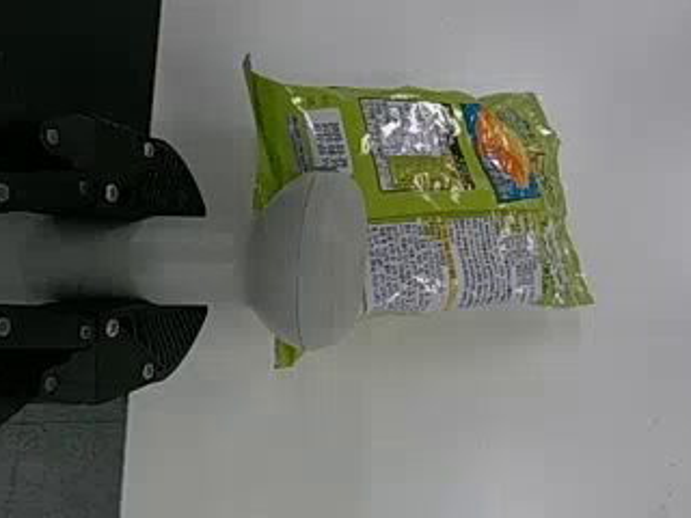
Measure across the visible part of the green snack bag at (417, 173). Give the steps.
True size ≈ 14.0 cm
Endpoints: (414, 88), (424, 312)
Size in pixels = √((424 - 414)² + (312 - 88)²) = 224 px
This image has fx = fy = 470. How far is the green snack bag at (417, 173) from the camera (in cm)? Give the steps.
Depth = focal length × true size / size in pixels = 470 × 14.0 / 224 = 29.4 cm
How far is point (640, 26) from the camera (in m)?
0.497
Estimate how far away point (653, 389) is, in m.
0.376
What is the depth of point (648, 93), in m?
0.473
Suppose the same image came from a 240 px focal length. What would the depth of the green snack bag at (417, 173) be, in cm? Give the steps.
Depth = focal length × true size / size in pixels = 240 × 14.0 / 224 = 15.0 cm
